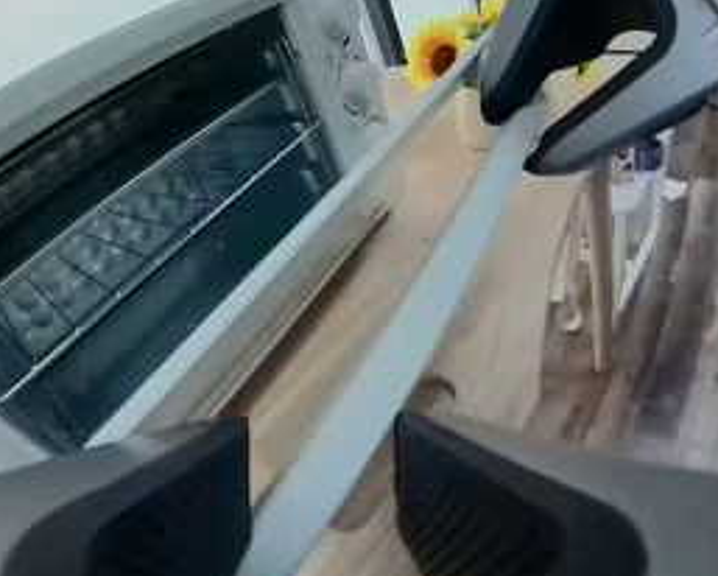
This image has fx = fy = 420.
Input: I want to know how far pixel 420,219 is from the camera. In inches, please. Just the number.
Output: 16.8
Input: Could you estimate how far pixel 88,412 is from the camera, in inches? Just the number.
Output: 13.0
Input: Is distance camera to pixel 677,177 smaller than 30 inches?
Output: no
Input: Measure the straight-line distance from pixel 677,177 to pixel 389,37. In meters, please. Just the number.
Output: 1.156
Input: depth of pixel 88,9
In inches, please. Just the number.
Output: 30.2
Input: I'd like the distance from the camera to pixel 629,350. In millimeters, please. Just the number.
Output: 989
